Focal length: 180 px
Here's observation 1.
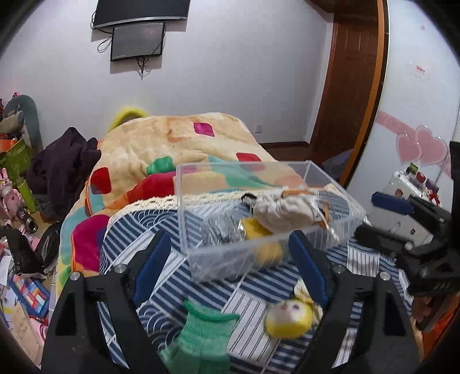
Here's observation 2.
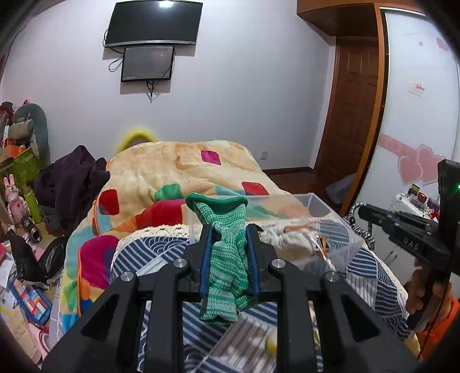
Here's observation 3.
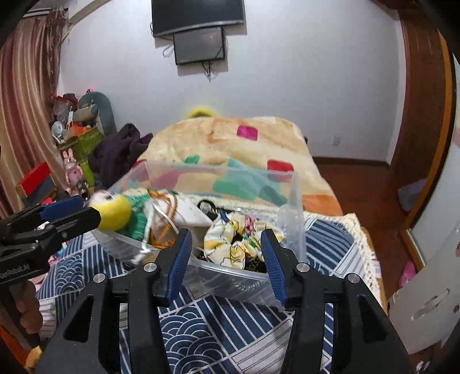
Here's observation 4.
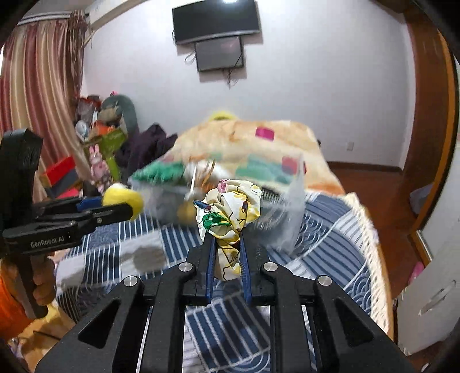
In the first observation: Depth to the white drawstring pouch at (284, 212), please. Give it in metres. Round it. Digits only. 0.18
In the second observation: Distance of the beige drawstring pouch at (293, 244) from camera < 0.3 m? yes
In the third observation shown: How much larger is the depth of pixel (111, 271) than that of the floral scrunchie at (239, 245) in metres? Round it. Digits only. 0.04
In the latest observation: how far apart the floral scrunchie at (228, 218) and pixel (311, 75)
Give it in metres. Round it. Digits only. 1.63
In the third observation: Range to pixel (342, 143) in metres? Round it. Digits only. 1.47
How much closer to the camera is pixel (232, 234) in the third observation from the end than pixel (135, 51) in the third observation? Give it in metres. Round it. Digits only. 0.94
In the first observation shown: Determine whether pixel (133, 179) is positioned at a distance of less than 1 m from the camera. yes
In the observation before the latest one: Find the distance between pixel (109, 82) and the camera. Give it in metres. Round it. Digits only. 1.20
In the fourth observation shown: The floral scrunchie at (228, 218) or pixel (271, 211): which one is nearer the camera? floral scrunchie at (228, 218)
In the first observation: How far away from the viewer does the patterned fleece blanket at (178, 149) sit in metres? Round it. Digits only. 0.59
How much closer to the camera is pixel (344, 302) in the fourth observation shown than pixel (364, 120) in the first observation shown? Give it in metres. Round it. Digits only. 0.90
